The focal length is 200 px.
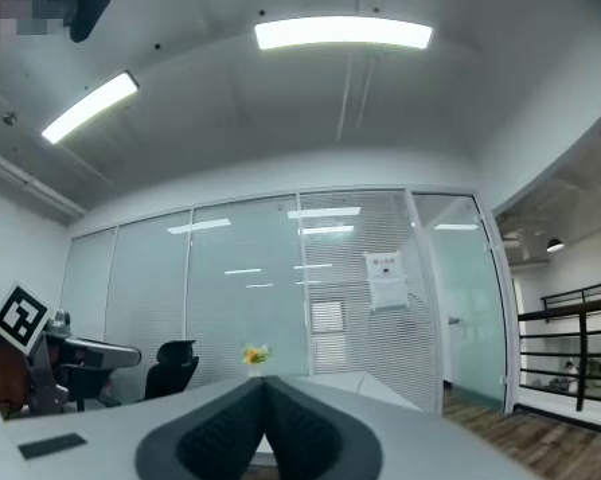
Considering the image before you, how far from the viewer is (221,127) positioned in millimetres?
2471

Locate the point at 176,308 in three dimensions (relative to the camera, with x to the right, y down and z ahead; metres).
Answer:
(-1.135, 0.612, 1.574)

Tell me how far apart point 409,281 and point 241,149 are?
2.25 m

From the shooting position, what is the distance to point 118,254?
5.932 ft

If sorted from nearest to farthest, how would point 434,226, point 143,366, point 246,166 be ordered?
1. point 143,366
2. point 434,226
3. point 246,166

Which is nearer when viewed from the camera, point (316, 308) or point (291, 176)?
point (316, 308)

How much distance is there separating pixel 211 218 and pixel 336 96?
211.2 centimetres

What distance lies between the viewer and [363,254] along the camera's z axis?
1793 mm

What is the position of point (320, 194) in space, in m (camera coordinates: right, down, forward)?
(0.202, -0.452, 2.045)

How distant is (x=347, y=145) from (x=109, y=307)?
10.688ft

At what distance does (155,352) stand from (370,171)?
2.84 m

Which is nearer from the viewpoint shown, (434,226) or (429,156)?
(434,226)

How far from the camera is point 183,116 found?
2244 mm

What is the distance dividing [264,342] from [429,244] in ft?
5.87

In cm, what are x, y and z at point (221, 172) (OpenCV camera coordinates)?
(-87.2, -79.0, 218.6)

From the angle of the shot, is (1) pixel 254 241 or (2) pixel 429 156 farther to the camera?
(2) pixel 429 156

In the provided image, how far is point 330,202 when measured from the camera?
200.8cm

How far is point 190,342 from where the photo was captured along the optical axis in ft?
3.79

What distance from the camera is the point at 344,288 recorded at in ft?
5.49

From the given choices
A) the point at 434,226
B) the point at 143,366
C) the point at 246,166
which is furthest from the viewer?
the point at 246,166

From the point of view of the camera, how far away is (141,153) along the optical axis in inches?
95.61

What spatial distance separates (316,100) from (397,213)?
1675 mm

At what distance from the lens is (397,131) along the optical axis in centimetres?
243.2
